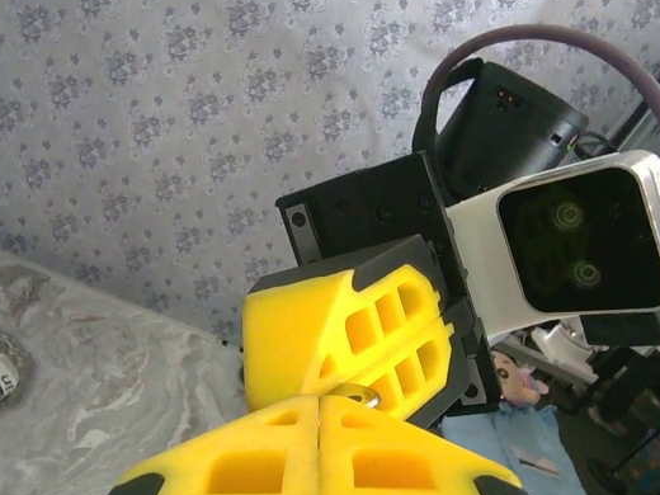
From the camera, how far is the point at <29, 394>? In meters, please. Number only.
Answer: 0.515
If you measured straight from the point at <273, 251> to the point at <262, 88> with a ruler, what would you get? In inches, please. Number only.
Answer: 9.8
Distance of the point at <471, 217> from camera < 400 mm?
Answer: yep
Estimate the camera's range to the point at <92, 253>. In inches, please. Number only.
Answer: 29.6
